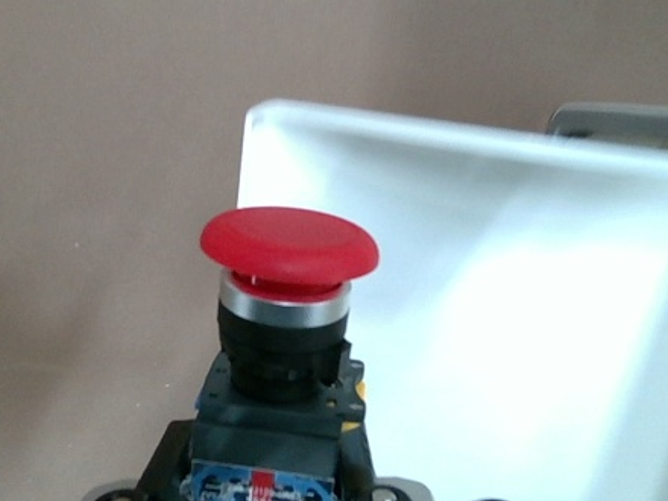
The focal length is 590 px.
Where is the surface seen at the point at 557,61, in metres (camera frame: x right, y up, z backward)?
(0.128, 0.109, -0.340)

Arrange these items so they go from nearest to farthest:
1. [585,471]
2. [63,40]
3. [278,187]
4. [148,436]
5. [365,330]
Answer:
[278,187], [365,330], [585,471], [63,40], [148,436]

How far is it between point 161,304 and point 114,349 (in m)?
0.046

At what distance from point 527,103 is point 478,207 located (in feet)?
0.526

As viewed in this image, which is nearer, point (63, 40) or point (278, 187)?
point (278, 187)

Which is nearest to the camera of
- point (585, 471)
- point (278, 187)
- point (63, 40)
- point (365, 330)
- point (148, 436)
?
point (278, 187)

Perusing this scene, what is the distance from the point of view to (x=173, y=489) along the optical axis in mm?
129

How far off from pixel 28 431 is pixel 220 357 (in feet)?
1.026

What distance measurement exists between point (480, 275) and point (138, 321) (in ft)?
0.770

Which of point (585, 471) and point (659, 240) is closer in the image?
point (659, 240)

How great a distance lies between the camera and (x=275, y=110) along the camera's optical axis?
0.213 metres

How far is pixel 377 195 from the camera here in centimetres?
21.5

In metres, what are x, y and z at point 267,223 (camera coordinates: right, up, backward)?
(-0.016, 0.006, -0.139)

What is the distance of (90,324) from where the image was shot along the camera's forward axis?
0.370 meters

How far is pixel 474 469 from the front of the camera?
0.834 feet

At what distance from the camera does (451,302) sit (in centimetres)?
23.0

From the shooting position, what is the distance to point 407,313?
23.2 cm

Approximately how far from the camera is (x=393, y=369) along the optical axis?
9.45 inches

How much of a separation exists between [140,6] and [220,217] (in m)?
0.233

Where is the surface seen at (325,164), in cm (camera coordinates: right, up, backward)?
(-0.3, 3.1, -20.9)

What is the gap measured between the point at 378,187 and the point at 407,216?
0.015 m

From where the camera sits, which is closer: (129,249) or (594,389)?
(594,389)

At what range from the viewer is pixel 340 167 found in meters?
0.212
